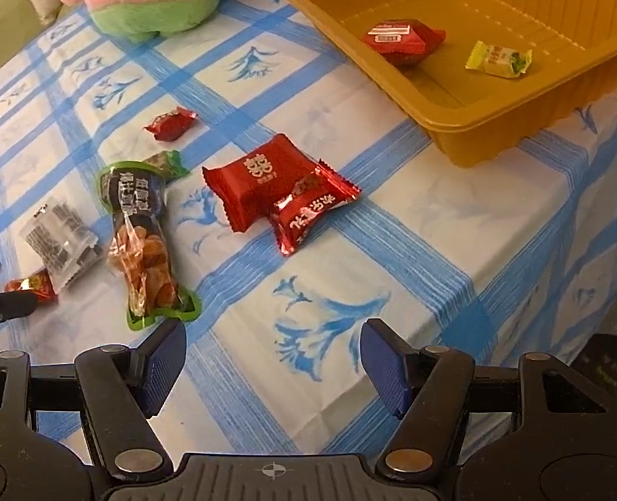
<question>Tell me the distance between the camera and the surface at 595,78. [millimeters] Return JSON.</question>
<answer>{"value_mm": 224}</answer>
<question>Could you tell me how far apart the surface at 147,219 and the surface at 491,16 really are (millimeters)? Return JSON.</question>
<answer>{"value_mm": 320}</answer>
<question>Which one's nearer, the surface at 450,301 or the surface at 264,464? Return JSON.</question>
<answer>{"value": "surface at 264,464"}</answer>
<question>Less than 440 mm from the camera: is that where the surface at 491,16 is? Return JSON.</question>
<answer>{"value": true}</answer>
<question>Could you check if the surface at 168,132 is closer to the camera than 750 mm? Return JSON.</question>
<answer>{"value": true}</answer>
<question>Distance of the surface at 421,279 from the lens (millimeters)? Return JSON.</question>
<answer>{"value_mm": 220}</answer>
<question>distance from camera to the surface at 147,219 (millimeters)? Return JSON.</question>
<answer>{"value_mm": 263}</answer>
